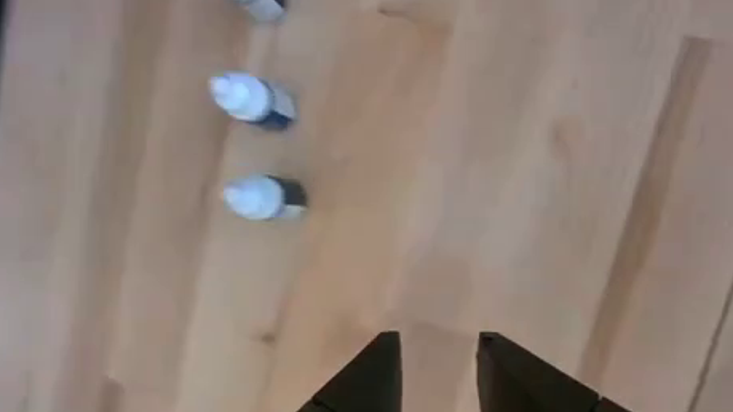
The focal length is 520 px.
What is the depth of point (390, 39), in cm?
21.9
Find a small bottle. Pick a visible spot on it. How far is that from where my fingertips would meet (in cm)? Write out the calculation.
Where the fingertips would meet: pixel (453, 363), depth ≈ 10.9 cm
Small bottle: pixel (251, 98), depth ≈ 20.0 cm
Forward = object depth - fingertip depth = 20.0 - 10.9 = 9.1 cm
Right of the fingertips ≈ -6.9 cm
Down from the fingertips ≈ -8.7 cm
Total distance = √(forward² + right² + down²) = √(9.1² + (-6.9)² + (-8.7)²) = 14.4 cm
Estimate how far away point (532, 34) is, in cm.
20.5
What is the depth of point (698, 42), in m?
0.192
